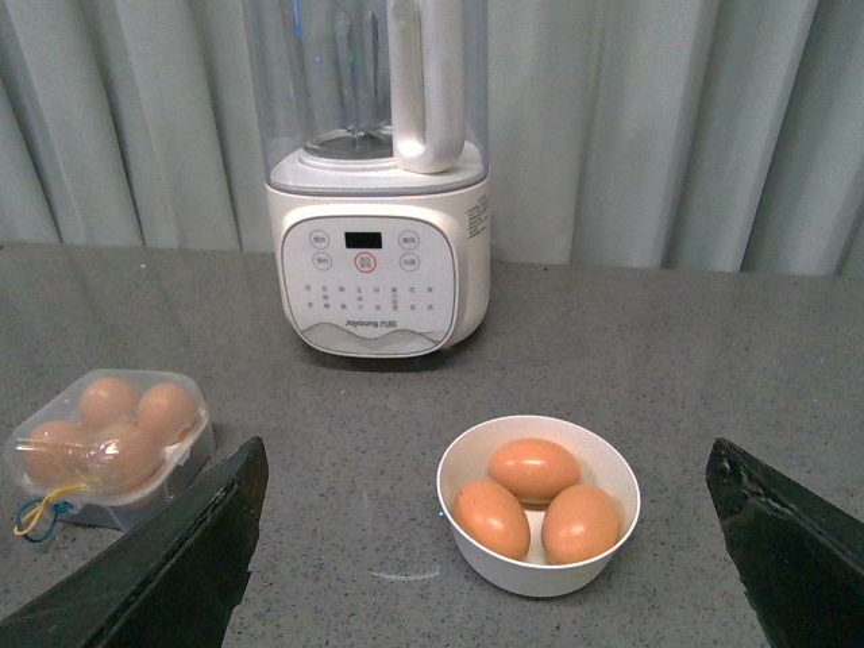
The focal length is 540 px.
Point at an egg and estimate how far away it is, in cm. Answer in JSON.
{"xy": [488, 512], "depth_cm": 30.9}
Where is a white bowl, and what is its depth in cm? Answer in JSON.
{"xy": [529, 577], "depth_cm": 28.4}
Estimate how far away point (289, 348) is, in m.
0.54
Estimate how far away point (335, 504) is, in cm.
36.8
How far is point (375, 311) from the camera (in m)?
0.46
